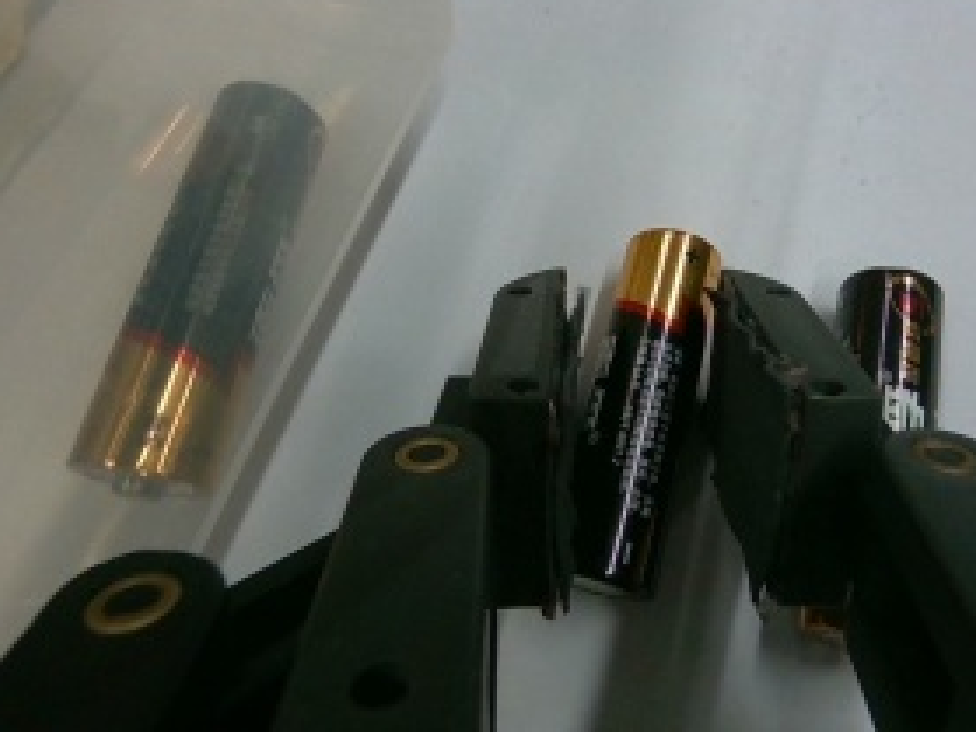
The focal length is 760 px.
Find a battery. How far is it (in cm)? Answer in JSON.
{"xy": [641, 418], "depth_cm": 8.8}
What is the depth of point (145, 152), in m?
0.13
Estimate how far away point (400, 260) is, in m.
0.12
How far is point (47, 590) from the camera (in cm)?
10.1
